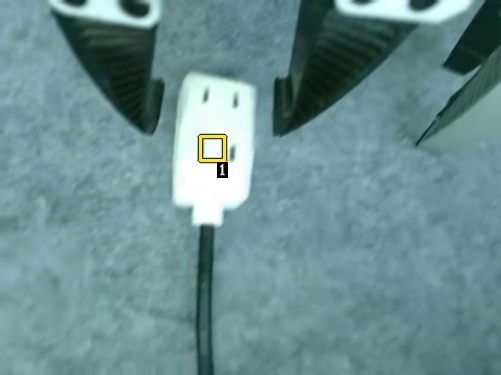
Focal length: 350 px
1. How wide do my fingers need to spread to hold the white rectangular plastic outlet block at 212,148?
0.031 metres
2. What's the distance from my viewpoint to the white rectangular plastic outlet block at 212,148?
0.132 metres
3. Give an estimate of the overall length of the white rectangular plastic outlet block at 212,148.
0.058 metres
